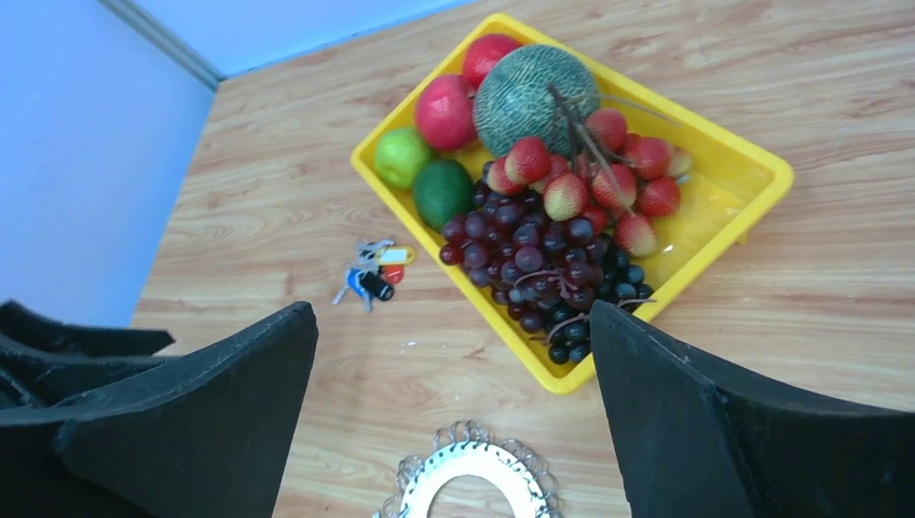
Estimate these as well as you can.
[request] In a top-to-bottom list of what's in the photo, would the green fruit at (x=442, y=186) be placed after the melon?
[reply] Yes.
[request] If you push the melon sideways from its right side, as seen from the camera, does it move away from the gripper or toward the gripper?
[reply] Toward the gripper.
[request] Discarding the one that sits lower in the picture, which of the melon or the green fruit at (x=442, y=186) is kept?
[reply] The melon.
